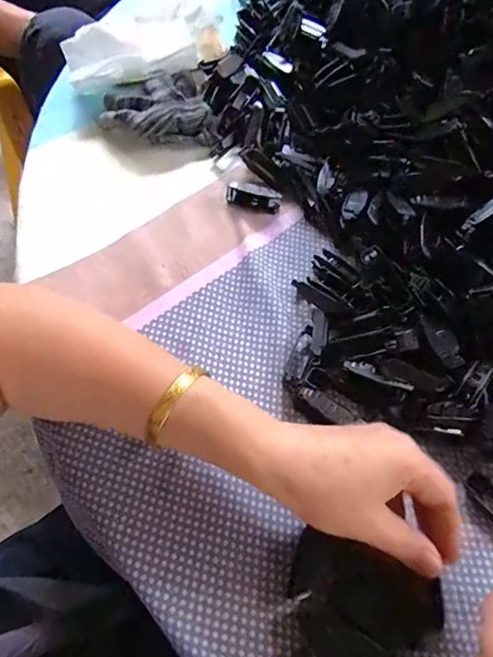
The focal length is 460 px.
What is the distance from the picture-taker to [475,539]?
0.962 feet

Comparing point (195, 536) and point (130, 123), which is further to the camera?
point (130, 123)

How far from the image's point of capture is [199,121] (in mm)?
443

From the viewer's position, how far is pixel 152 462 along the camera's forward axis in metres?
0.303

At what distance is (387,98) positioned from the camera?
0.430 m

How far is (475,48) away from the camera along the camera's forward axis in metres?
0.410

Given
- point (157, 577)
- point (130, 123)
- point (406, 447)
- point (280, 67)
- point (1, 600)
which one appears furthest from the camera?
point (280, 67)

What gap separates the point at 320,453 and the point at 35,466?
3.354 ft

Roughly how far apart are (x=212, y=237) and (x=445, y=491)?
261mm

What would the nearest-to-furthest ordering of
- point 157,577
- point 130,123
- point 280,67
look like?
1. point 157,577
2. point 130,123
3. point 280,67

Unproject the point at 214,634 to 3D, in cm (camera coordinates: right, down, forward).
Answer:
(-1.8, 17.3, 25.9)

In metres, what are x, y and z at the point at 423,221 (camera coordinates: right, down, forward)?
(0.139, -0.084, 0.361)

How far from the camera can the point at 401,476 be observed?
0.782ft

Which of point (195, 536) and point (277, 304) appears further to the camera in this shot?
point (277, 304)

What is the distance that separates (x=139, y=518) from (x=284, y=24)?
49.9 cm

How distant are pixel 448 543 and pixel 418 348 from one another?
0.125 m

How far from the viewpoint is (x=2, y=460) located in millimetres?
1059

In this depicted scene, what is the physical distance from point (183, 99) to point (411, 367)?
0.338m

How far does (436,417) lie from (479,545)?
0.082 m

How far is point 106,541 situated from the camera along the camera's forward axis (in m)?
0.280

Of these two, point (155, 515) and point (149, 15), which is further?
point (149, 15)

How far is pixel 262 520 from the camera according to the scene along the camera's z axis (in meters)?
0.291

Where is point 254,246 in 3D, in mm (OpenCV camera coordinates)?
(7, -70, 392)
